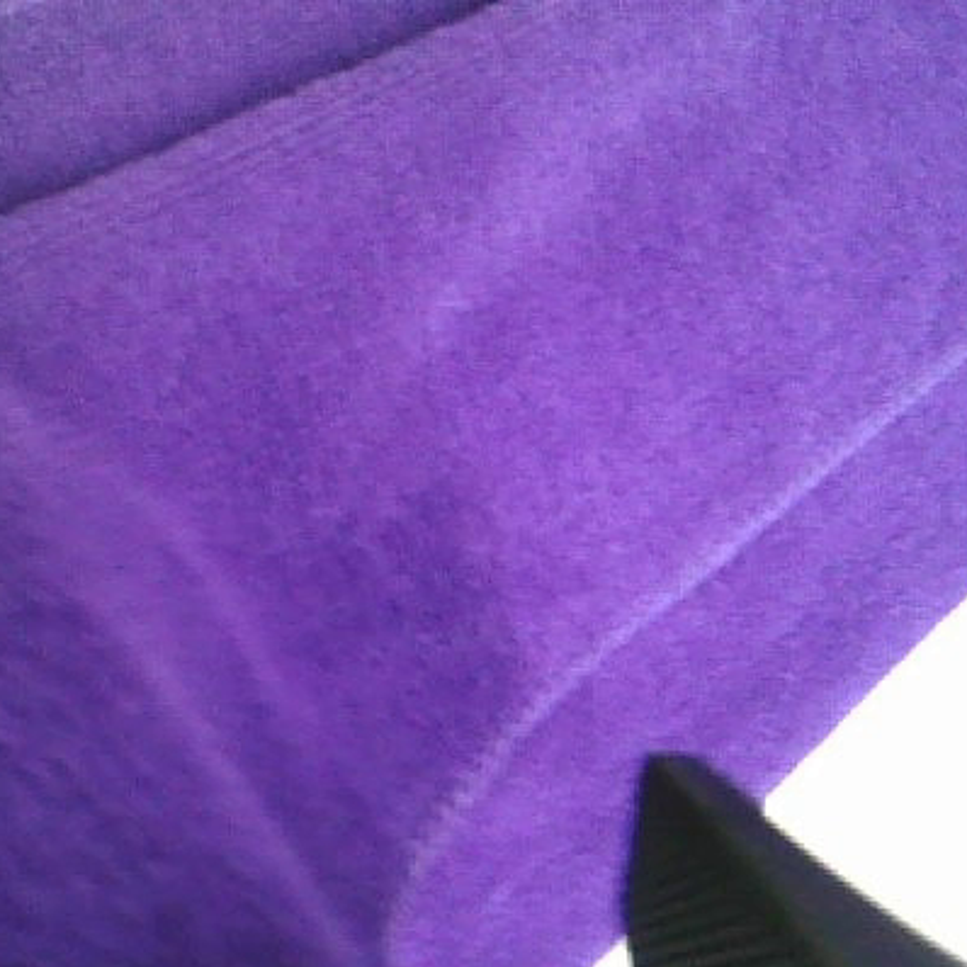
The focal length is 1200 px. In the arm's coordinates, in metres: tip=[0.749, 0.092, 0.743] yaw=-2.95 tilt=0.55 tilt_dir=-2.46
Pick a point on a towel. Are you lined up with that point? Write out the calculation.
Towel: pixel (290, 487)
Where the gripper would land: (287, 814)
Offset right in the picture: about -0.003 m
Offset up in the picture: about 0.036 m
Picture right, in the arm's axes = (cos(yaw), sin(yaw)) = (cos(-2.95), sin(-2.95)) = (-0.982, -0.190)
Picture up, in the arm's axes = (-sin(yaw), cos(yaw)) = (0.190, -0.982)
Move = offset right * picture right + offset up * picture up = -0.003 * (-0.982, -0.190) + 0.036 * (0.190, -0.982) = (0.010, -0.035) m
Goal = tip + move = (0.749, 0.092) + (0.010, -0.035) = (0.759, 0.057) m
Length of the move = sqrt(0.010^2 + (-0.035)^2) = 0.036 m
Lined up (within 0.02 m)? 0.036 >= 0.02, so no
